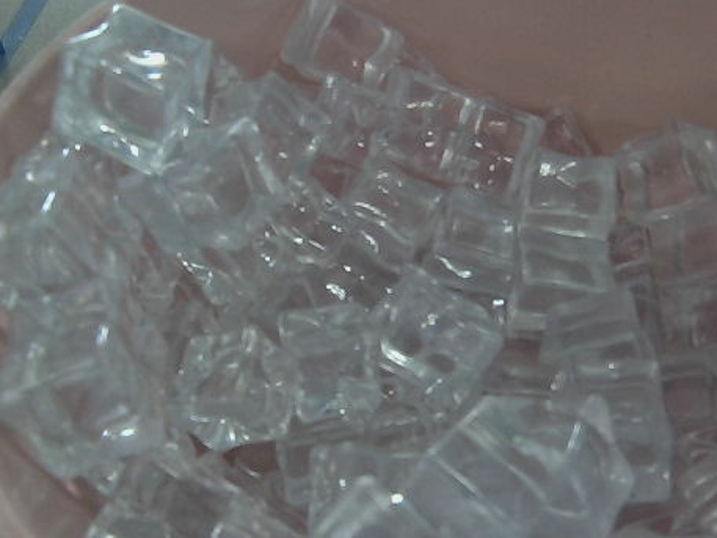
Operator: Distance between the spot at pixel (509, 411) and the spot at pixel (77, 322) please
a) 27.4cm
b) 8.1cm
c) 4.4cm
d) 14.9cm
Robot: b)
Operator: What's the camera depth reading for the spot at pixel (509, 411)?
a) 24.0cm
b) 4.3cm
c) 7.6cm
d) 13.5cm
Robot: d)
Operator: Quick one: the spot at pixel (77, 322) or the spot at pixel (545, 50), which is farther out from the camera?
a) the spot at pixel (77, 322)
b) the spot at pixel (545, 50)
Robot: b)
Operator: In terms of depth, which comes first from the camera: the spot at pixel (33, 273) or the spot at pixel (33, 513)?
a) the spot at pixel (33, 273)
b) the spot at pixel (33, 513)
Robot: b)
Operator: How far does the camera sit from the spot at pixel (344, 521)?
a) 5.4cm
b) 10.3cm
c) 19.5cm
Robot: b)
